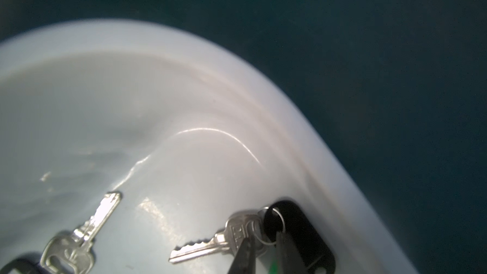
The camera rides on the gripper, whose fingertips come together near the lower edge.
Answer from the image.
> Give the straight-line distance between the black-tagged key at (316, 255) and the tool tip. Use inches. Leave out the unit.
0.9
